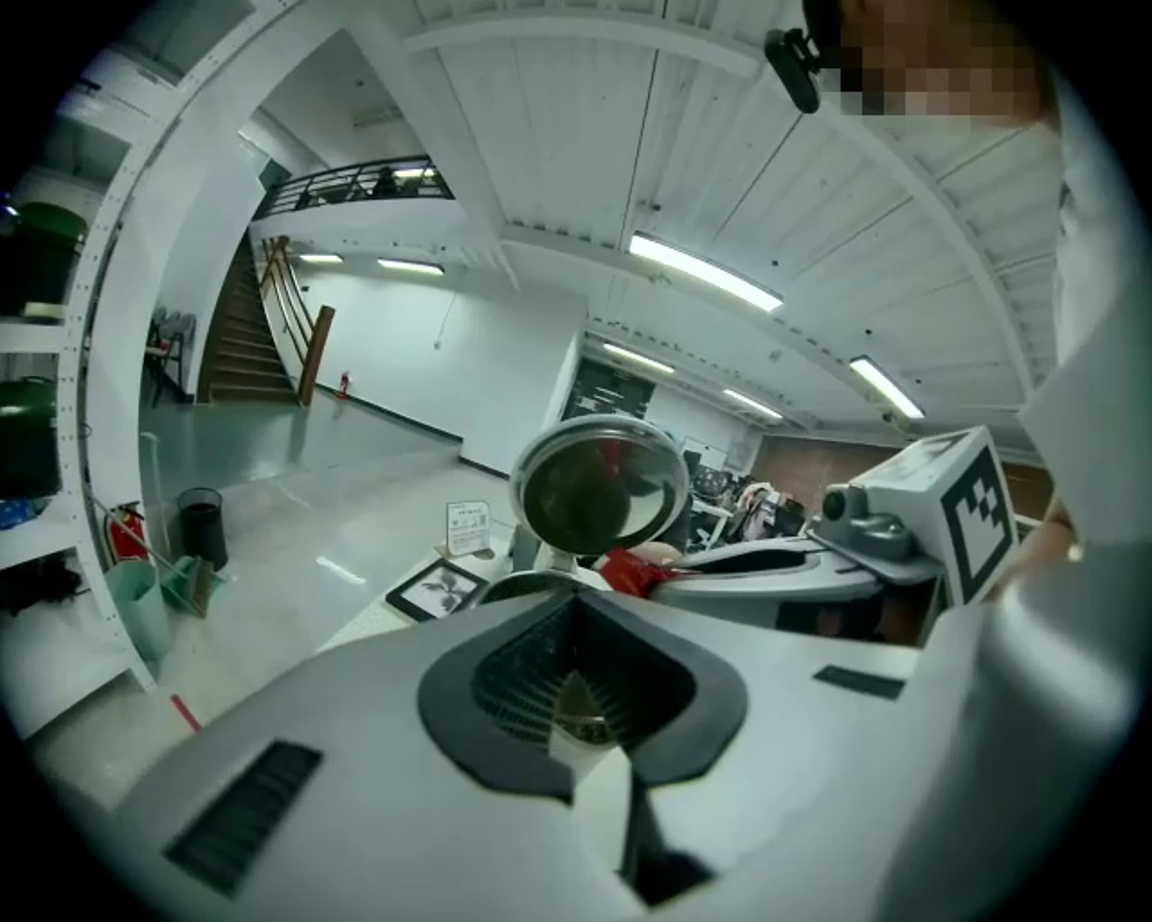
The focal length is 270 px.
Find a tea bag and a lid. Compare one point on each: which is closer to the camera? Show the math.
Tea bag: at (629, 571), depth ≈ 12.9 cm
Lid: at (598, 483), depth ≈ 18.5 cm
Comparison: 12.9 < 18.5
Closer to the camera: tea bag
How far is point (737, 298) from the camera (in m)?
2.280
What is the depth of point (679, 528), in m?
1.066
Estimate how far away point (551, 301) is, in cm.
360.1
